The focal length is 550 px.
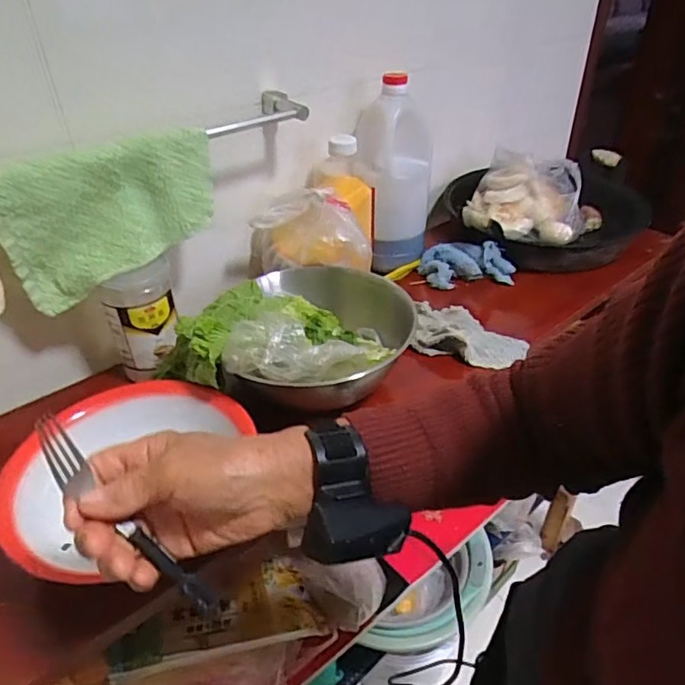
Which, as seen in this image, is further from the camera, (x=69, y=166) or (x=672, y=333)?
(x=69, y=166)

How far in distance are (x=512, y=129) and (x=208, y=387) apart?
37.85 inches

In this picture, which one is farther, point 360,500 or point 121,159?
point 121,159

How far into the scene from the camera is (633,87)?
3.656ft

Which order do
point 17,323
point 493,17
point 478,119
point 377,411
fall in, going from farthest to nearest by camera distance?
1. point 478,119
2. point 493,17
3. point 17,323
4. point 377,411

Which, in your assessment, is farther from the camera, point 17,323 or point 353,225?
point 353,225

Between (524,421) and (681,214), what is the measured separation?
48.89 inches

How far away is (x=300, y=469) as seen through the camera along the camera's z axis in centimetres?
35.2

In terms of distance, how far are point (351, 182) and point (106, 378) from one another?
42.1 centimetres

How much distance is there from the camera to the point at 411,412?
396 millimetres

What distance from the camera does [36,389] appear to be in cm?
67.0

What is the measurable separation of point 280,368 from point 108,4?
25.79 inches

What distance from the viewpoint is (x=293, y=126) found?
723 millimetres

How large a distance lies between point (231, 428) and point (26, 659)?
0.845 feet

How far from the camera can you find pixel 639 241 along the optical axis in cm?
89.5

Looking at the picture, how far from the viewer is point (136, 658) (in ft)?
2.222

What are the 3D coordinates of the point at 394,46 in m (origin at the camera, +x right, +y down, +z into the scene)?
(0.070, -0.402, 0.744)

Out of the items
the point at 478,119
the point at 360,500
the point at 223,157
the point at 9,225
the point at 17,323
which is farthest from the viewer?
the point at 478,119

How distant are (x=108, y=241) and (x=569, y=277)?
0.657 meters

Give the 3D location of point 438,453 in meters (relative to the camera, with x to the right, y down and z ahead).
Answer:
(0.066, 0.076, 0.377)

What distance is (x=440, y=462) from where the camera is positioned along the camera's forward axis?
1.238 ft

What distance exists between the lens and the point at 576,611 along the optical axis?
368mm

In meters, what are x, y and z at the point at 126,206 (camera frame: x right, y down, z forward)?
(-0.232, -0.146, 0.589)
